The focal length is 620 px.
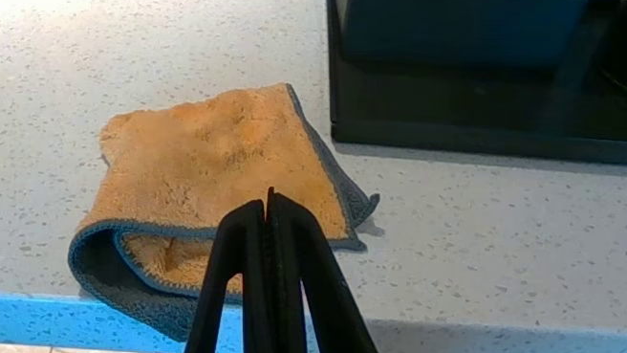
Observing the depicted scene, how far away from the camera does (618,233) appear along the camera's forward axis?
36.0 centimetres

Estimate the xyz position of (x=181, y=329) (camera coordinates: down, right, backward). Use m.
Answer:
(0.071, -0.062, -0.276)

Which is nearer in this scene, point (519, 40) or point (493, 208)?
point (493, 208)

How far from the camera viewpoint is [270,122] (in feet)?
1.255

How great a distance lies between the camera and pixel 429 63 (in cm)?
48.0

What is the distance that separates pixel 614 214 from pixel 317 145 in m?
0.170

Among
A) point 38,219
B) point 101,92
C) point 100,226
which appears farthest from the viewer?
point 101,92

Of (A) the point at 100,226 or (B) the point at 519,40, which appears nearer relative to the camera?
(A) the point at 100,226

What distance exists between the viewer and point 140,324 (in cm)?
28.2

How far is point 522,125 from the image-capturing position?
428 millimetres

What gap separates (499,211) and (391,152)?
7.3cm

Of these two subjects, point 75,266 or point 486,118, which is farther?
point 486,118

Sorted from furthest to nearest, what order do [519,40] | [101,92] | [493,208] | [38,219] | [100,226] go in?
[519,40]
[101,92]
[493,208]
[38,219]
[100,226]

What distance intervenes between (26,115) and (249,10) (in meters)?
0.219

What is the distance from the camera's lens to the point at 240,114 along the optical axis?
0.385 m

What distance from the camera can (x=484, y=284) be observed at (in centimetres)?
31.7

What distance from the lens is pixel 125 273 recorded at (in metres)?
0.280

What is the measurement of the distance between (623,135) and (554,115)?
4.3cm

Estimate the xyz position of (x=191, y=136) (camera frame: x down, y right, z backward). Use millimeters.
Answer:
(-22, -69, -342)

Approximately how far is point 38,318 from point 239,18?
316 mm

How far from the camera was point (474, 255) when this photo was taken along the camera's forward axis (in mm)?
332

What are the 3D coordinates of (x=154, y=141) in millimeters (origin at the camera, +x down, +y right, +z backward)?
(-19, -87, -328)
